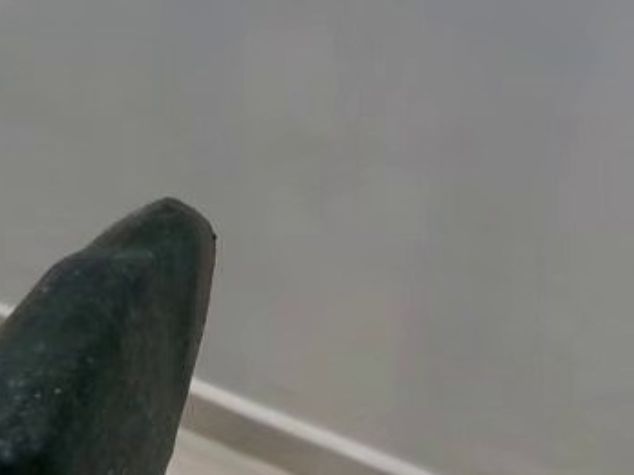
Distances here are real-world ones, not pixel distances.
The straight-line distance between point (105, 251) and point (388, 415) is 76.0 centimetres.
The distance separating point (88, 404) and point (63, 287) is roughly 1.5 centimetres.
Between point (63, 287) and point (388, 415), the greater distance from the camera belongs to point (388, 415).
